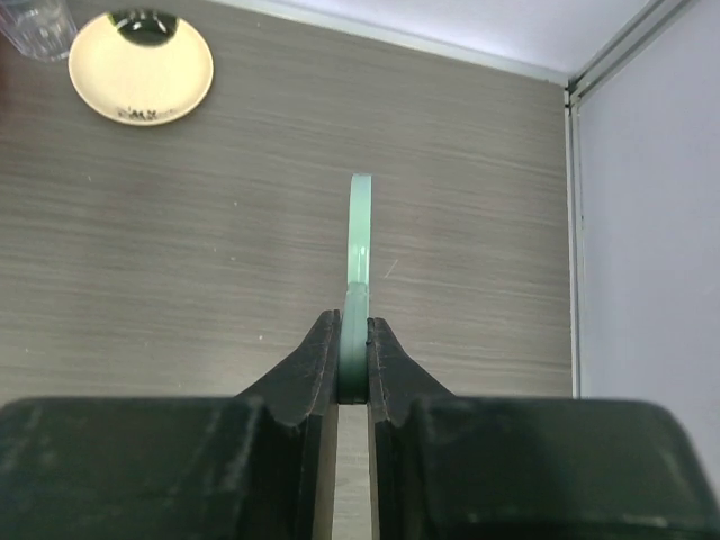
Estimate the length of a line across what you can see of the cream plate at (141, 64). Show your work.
Real span ≈ 15.1 cm
Edge pixels: (69, 66), (213, 66)
Span in the image = 213 − 69 = 144 px
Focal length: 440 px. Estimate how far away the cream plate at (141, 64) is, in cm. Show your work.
Distance = focal length × real span / span in the image = 440 × 15.1 / 144 = 46.1 cm
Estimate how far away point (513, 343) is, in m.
0.523
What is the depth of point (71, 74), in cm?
47.0
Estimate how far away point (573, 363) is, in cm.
53.4
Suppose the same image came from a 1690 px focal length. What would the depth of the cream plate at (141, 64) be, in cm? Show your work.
Distance = focal length × real span / span in the image = 1690 × 15.1 / 144 = 177.2 cm
